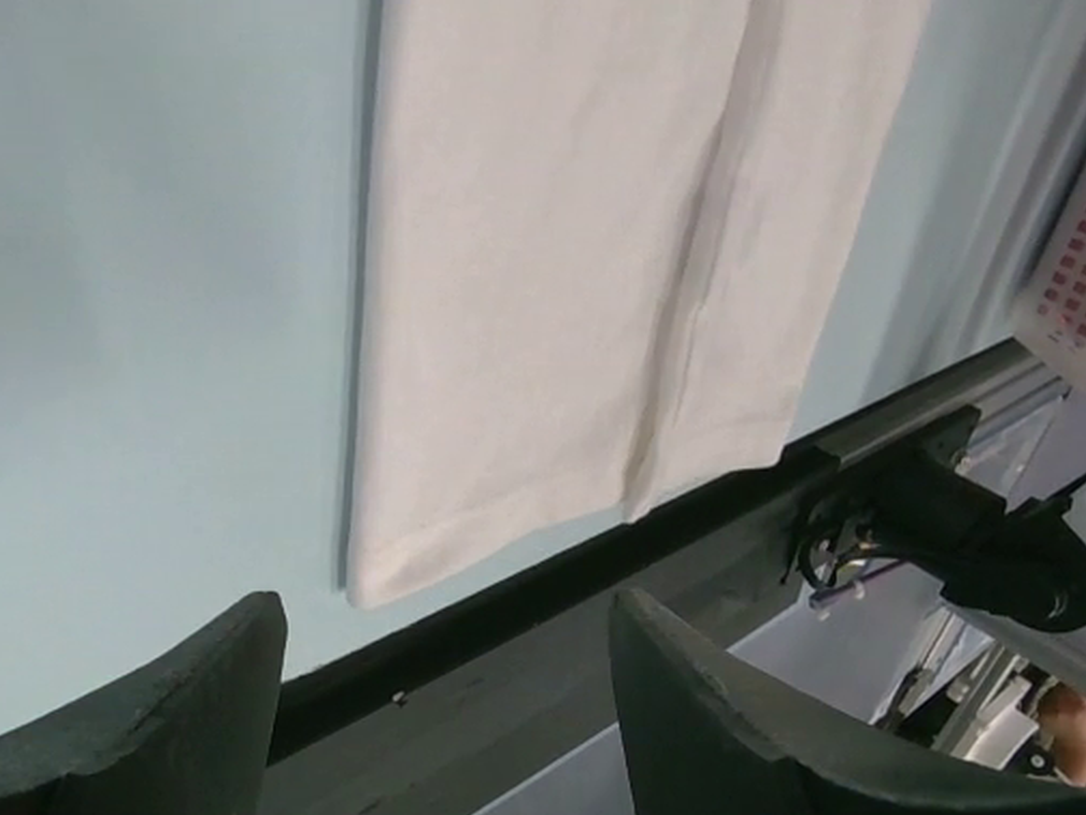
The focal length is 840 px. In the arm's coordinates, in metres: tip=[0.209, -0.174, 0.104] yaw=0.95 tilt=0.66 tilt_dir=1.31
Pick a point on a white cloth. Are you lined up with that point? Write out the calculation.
White cloth: at (620, 186)
Where the gripper would land if lowered vertically: (211, 383)
Error right in the picture ≈ 0.142 m
Error up in the picture ≈ 0.023 m
Picture right, in the arm's axes = (cos(yaw), sin(yaw)) = (cos(0.95), sin(0.95)) = (0.582, 0.813)
Picture up, in the arm's axes = (-sin(yaw), cos(yaw)) = (-0.813, 0.582)
Move = error right × picture right + error up × picture up = 0.142 × (0.582, 0.813) + 0.023 × (-0.813, 0.582) = (0.064, 0.129) m
Target = tip + move = (0.209, -0.174) + (0.064, 0.129) = (0.273, -0.045) m
Distance to move = √(0.064² + 0.129²) = 0.144 m
Lined up (within 0.02 m)? 0.144 ≥ 0.02, so no
